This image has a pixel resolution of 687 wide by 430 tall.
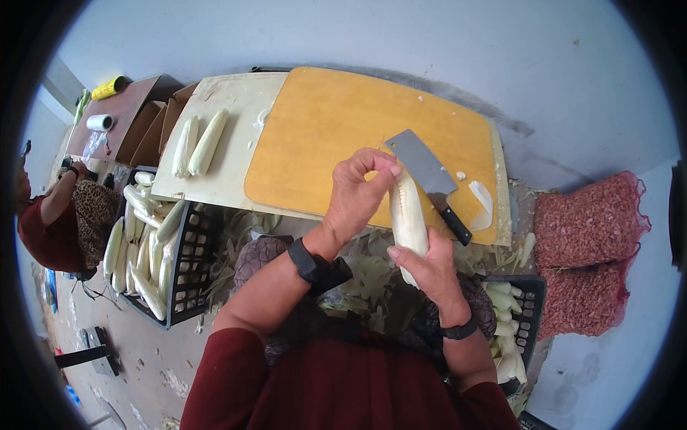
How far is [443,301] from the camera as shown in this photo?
0.855 ft

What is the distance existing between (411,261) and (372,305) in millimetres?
472

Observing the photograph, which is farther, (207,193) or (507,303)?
(507,303)

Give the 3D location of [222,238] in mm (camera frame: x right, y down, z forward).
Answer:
(-410, 78, 666)

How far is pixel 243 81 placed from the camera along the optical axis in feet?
1.64

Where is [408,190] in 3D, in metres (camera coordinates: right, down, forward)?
(0.082, -0.031, 0.273)

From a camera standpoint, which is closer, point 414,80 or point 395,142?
point 395,142

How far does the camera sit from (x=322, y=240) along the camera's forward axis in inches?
9.71

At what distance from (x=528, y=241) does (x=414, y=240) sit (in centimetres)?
85.5

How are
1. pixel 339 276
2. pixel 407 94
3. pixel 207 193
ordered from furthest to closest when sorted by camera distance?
pixel 407 94 > pixel 207 193 > pixel 339 276

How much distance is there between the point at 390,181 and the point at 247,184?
11.81 inches

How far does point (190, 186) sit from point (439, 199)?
1.863 feet

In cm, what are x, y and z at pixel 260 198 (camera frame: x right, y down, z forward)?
(-16.4, -3.3, 41.6)

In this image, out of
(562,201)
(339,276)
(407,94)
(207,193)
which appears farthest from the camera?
(562,201)

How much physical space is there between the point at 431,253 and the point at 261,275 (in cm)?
22.3

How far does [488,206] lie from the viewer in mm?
442

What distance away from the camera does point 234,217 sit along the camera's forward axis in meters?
0.72

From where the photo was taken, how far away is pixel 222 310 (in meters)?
0.24

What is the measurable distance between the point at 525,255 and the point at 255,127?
1.10m

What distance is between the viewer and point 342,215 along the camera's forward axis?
0.801ft

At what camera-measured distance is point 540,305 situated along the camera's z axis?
45.2 cm

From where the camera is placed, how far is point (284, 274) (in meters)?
0.25

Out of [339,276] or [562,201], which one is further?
[562,201]
